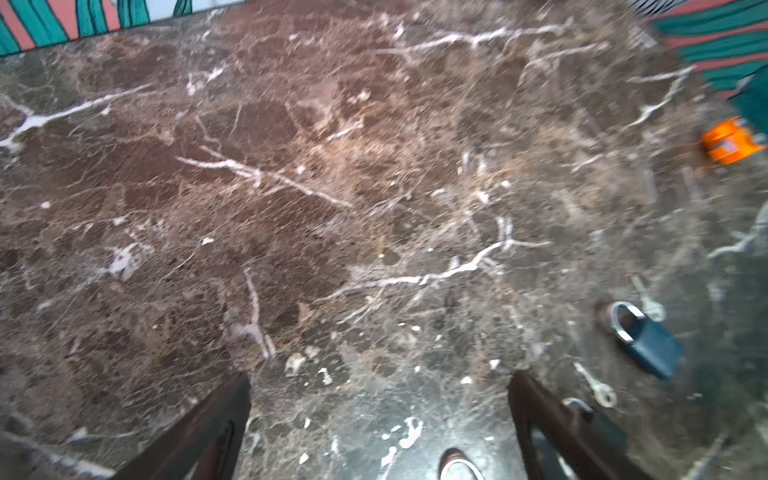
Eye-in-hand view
* **the small key near <652, 309> separation from fingertips:** 30.7 centimeters
